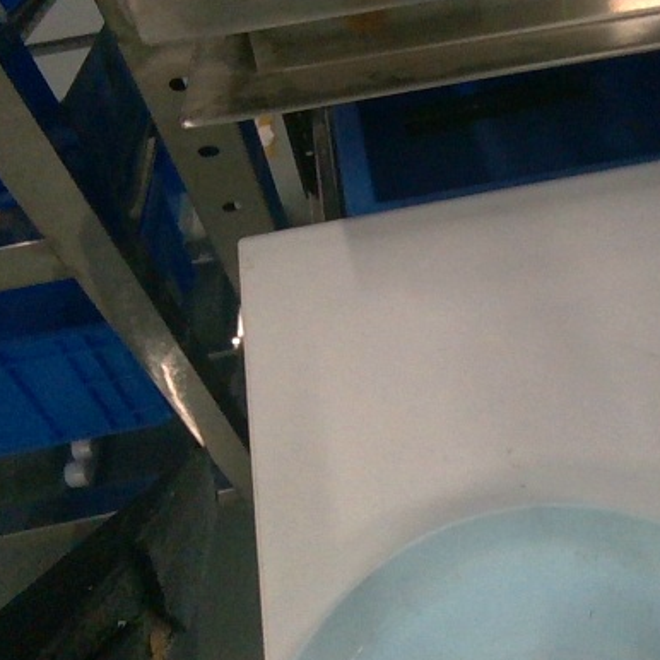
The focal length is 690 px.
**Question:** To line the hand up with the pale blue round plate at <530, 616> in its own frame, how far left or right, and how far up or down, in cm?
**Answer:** right by 2.4 cm, down by 11.5 cm

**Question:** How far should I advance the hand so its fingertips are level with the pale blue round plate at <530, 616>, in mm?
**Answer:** 67 mm

